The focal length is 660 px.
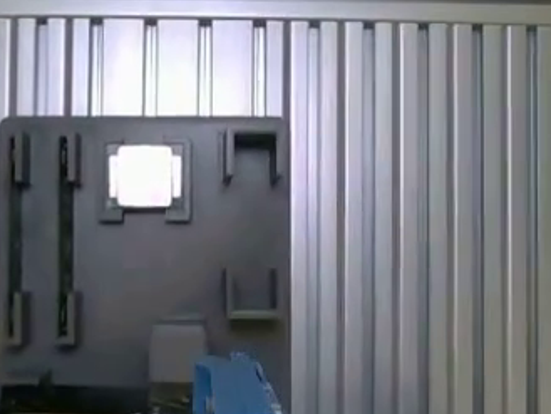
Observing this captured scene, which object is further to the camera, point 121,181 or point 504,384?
point 504,384

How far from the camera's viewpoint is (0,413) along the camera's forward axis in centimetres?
37.0

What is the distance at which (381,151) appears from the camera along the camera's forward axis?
1.604 feet

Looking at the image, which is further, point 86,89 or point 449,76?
point 449,76

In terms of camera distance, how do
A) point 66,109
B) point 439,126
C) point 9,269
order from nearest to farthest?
point 9,269, point 66,109, point 439,126

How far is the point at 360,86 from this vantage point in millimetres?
492

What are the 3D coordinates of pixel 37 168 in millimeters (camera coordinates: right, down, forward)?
(-166, -27, 449)

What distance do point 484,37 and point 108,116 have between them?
0.280m

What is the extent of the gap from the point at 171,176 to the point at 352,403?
204mm

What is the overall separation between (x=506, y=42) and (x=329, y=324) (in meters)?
0.245

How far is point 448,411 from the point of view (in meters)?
0.478

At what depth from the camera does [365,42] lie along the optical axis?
1.646 ft

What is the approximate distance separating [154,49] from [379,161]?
18.1 cm

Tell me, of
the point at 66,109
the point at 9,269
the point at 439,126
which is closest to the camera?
the point at 9,269

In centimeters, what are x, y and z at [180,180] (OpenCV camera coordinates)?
(-6.6, -1.8, 45.0)

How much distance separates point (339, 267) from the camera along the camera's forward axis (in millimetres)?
478

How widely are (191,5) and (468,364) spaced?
0.325 meters

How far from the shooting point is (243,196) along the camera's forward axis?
1.531 feet

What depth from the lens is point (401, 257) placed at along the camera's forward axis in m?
0.484

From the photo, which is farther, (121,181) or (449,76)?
(449,76)

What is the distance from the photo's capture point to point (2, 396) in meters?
0.387

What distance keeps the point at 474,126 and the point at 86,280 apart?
0.988ft

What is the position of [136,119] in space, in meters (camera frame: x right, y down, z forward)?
(-0.099, -0.061, 0.463)
